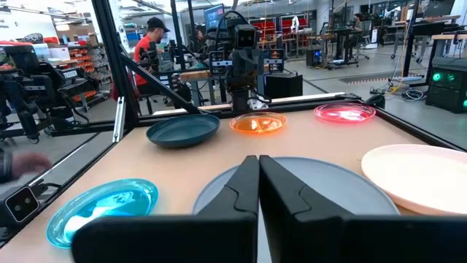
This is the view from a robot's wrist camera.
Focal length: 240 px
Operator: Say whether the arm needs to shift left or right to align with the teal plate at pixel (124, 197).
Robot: Relative to the end effector, the teal plate falls on the left.
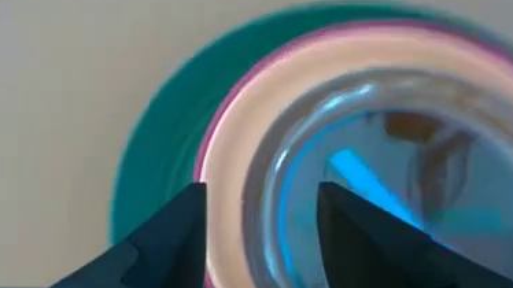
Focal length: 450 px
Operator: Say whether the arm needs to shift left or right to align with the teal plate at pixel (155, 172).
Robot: Relative to the end effector, the teal plate falls on the left.
